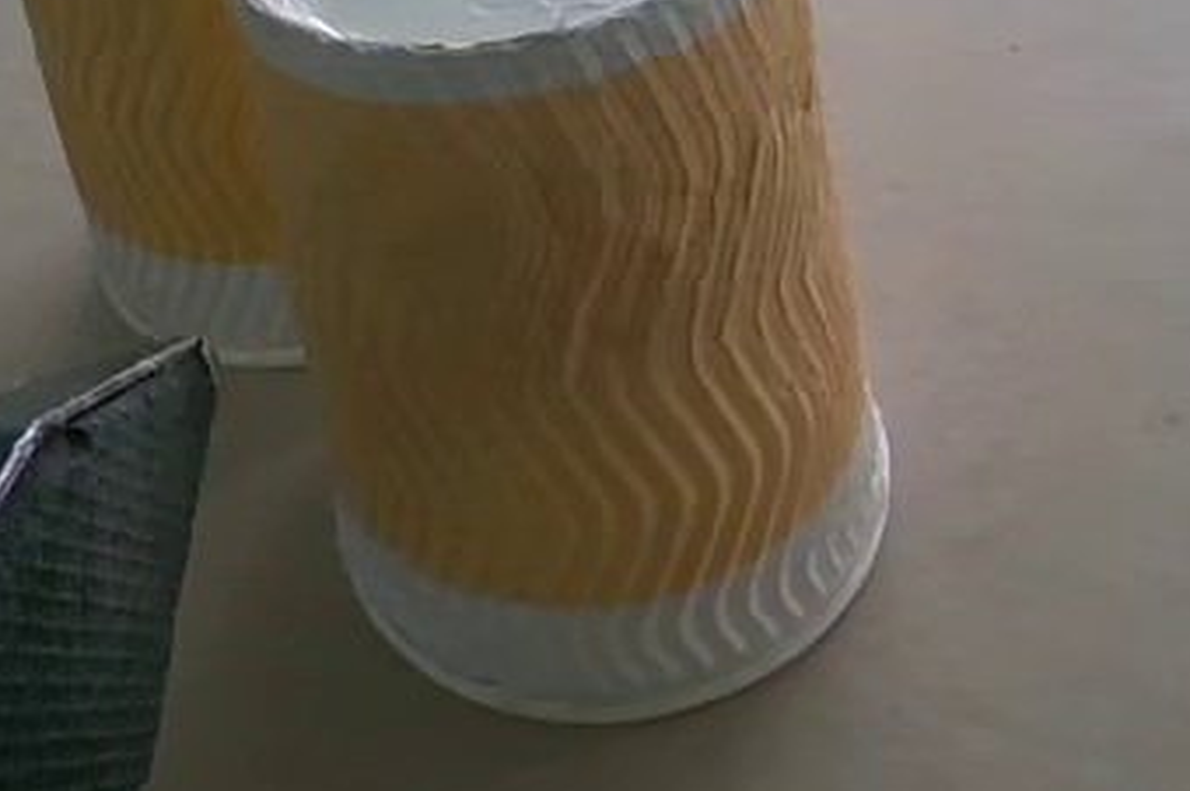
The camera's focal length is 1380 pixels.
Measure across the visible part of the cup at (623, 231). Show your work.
Actual size ≈ 5.5 cm
Edges: (297, 296), (833, 190)
Size in pixels = √((833 - 297)² + (296 - 190)²) = 546 px
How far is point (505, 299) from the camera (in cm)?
12.7
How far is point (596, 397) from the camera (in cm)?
13.3
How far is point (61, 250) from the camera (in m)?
0.228
